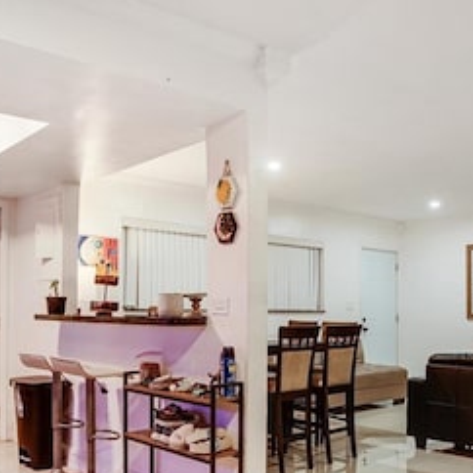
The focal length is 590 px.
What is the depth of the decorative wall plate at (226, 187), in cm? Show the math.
Edges: (231, 164), (218, 206)
True size ≈ 22.7 cm
Apparent size = sqrt((231 - 218)^2 + (206 - 164)^2) = 44 px
Distance = focal length * true size / apparent size = 590 * 22.7 / 44 = 304.4 cm
